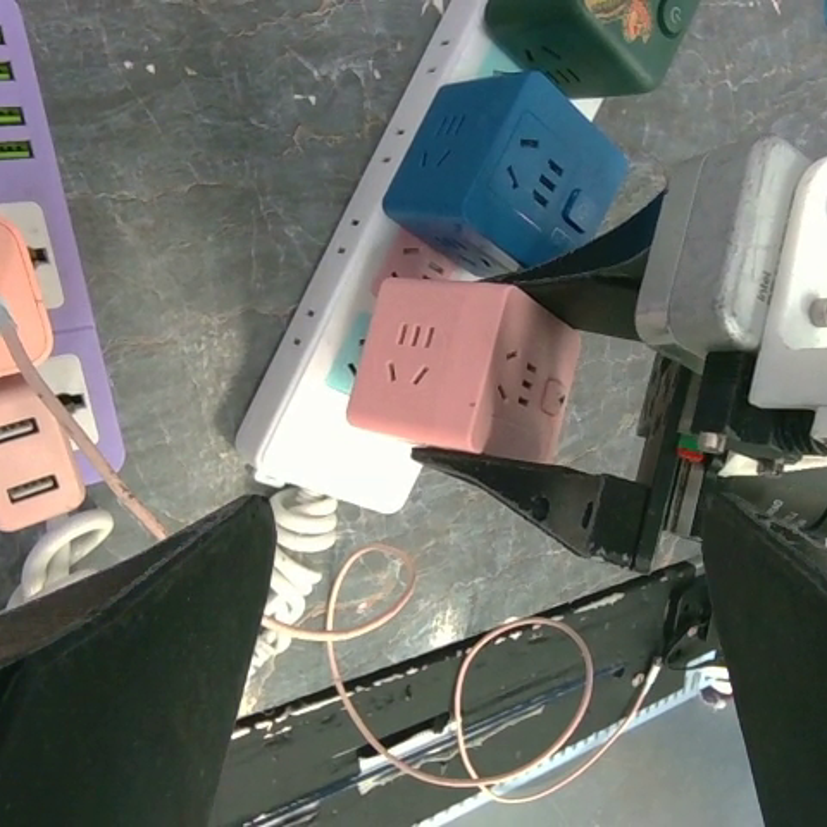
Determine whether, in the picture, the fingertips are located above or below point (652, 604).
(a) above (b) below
(a) above
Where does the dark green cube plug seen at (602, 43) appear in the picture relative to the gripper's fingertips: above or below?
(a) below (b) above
(b) above
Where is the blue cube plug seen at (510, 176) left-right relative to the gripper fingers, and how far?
9 mm right.
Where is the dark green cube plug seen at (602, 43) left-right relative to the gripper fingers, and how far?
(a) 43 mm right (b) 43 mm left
(a) 43 mm right
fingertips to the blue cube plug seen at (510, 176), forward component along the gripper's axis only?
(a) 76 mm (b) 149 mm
(b) 149 mm
